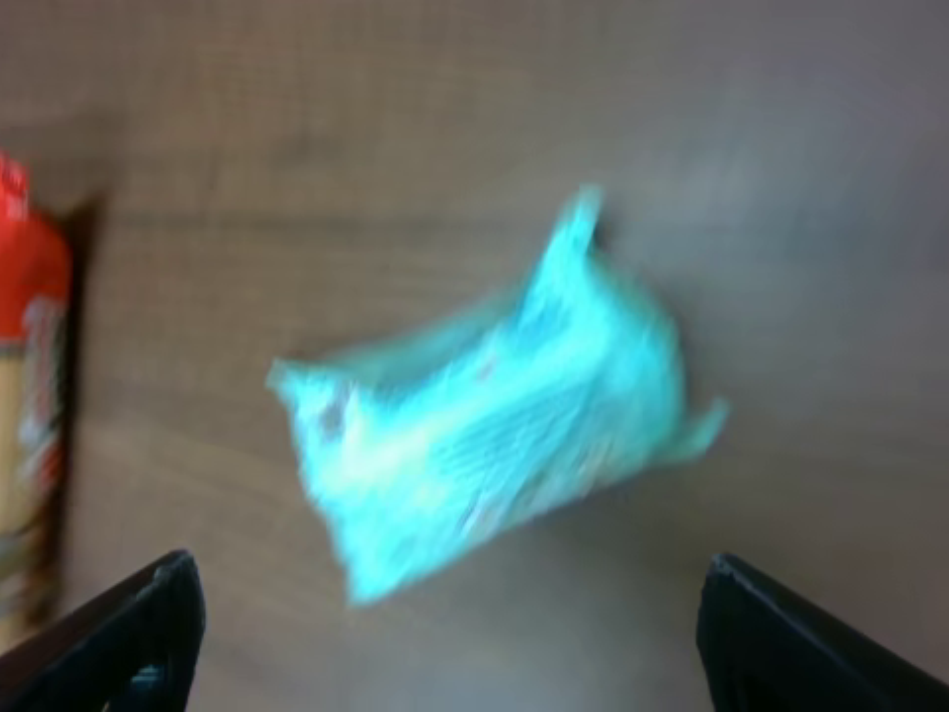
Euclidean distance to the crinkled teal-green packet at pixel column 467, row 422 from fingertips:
10 centimeters
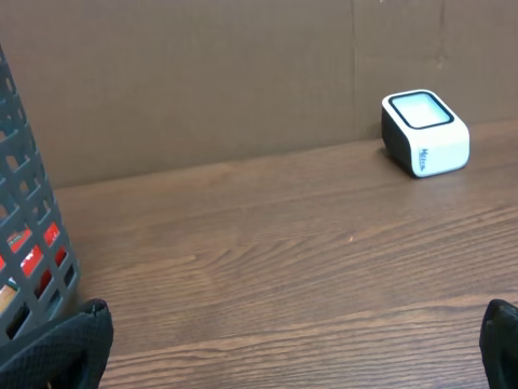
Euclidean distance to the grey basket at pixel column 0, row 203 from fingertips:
24 centimeters
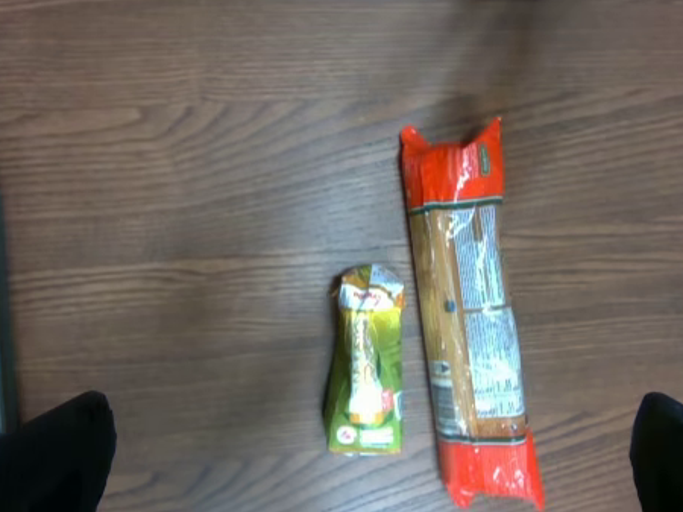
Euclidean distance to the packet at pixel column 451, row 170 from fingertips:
30 centimeters
